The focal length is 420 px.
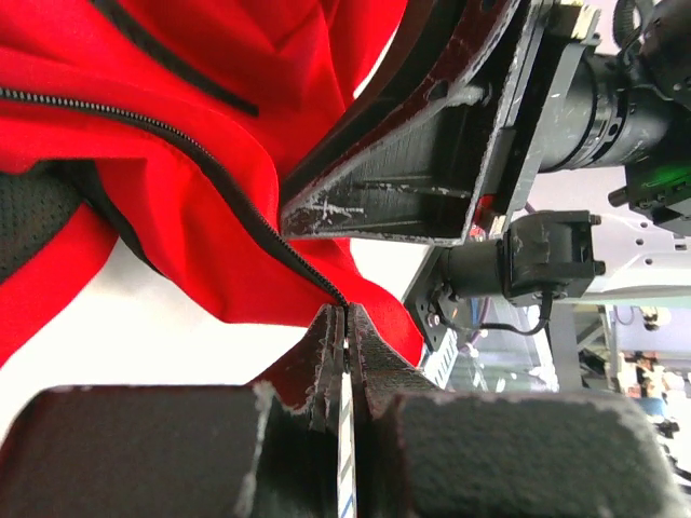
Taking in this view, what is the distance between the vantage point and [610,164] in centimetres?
21.4

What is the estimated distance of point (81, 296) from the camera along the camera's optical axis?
0.564ft

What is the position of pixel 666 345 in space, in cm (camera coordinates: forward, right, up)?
(220.1, 168.7, -43.4)

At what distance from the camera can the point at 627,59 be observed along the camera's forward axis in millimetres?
186

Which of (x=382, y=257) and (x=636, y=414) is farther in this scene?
(x=382, y=257)

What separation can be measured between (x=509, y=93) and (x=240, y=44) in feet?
0.427

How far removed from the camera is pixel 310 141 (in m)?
0.254

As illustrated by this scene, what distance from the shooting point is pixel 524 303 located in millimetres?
417

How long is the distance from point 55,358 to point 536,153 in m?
0.206

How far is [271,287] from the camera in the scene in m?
0.163

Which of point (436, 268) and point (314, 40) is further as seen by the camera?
point (436, 268)

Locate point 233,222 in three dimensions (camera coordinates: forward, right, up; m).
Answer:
(0.160, -0.042, 0.015)

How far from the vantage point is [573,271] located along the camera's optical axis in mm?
370

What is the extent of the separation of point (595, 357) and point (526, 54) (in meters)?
2.702

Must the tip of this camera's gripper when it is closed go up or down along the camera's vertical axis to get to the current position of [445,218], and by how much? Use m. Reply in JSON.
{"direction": "up", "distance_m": 0.038}

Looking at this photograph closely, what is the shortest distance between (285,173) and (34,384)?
0.150 metres

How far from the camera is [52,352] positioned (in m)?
0.161

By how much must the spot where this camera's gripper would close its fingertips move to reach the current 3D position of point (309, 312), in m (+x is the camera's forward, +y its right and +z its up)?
(0.014, -0.014, -0.001)

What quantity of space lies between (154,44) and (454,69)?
0.450ft

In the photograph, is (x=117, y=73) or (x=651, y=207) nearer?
(x=117, y=73)

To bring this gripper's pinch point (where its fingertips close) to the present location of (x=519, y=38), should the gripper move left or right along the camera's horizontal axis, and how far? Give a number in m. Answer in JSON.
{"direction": "right", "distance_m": 0.060}

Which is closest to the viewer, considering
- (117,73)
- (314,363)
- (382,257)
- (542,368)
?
(314,363)

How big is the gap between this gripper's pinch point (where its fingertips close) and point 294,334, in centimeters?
13.0

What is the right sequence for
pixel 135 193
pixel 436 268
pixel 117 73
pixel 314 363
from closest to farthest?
pixel 314 363 → pixel 135 193 → pixel 117 73 → pixel 436 268

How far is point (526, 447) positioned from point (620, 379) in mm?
2428

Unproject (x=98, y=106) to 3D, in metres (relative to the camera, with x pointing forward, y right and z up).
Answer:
(0.127, -0.075, 0.048)

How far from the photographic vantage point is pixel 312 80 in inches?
9.59
